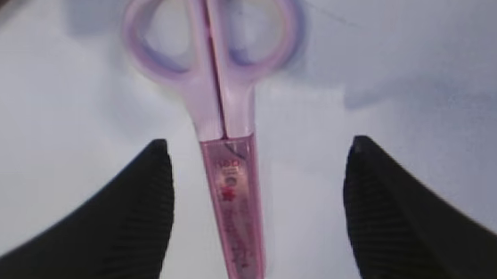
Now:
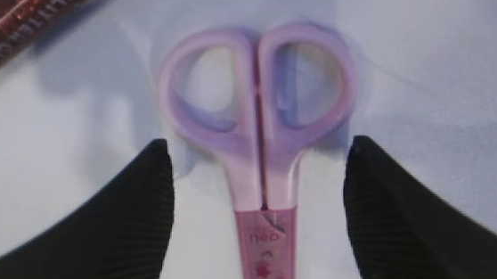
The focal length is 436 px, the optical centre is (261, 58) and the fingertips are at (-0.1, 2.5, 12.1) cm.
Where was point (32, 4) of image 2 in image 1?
out of view
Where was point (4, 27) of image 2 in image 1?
out of view
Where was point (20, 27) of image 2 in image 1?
out of view
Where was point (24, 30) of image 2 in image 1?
out of view
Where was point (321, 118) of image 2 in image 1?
[268, 56]
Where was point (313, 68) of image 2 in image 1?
[257, 10]
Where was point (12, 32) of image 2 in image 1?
out of view
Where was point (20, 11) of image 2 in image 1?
out of view
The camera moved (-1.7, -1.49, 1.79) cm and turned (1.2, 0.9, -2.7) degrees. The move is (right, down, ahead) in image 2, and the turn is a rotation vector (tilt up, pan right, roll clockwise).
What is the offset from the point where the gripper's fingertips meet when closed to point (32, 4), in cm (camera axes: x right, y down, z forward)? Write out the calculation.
In image 1: out of view, so can't triangulate
Depth by eye ≈ 10.2 cm
Right of the camera = (x - centre x) × depth / focal length = (32 - 261) × 10.2 / 436 = -5.4 cm
Down from the camera = (y - centre y) × depth / focal length = (4 - 58) × 10.2 / 436 = -1.3 cm
From the fingertips = (right, down, depth) - fingertips = (-5.4, -1.3, 10.2) - (-0.1, 2.5, 12.1) = (-5.3, -3.8, -1.9) cm
Between the fingers? no
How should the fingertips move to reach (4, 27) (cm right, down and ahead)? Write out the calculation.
In image 1: out of view, so can't triangulate
Depth by eye ≈ 10.4 cm
Right of the camera = (x - centre x) × depth / focal length = (4 - 261) × 10.4 / 436 = -6.1 cm
Down from the camera = (y - centre y) × depth / focal length = (27 - 58) × 10.4 / 436 = -0.7 cm
From the fingertips = (right, down, depth) - fingertips = (-6.1, -0.7, 10.4) - (-0.1, 2.5, 12.1) = (-6.0, -3.2, -1.7) cm
Between the fingers? no
